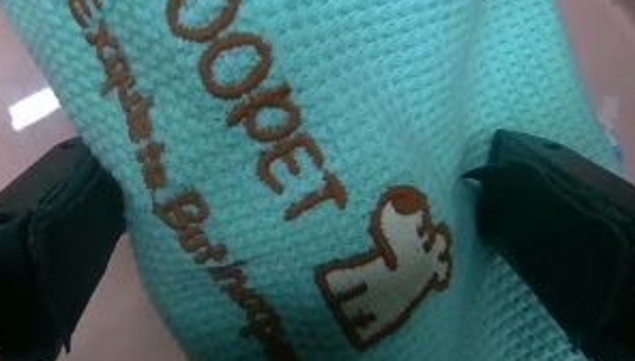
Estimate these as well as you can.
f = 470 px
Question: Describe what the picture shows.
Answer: A close-up shows a mint-green textured cloth embroidered with brown lettering and a pale, brown-outlined cartoon animal, with a black gripper finger on each side and a shiny pale surface behind it.

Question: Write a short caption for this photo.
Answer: A mint-green waffle-textured cloth with brown embroidery sits between two dark gripper fingers.

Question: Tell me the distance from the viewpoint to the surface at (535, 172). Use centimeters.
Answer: 8

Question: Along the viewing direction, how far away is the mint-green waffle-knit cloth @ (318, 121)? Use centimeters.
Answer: 7

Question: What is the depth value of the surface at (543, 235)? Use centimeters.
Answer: 8

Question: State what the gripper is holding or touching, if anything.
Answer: The gripper's fingers appear to be holding a mint-green textured cloth between them.

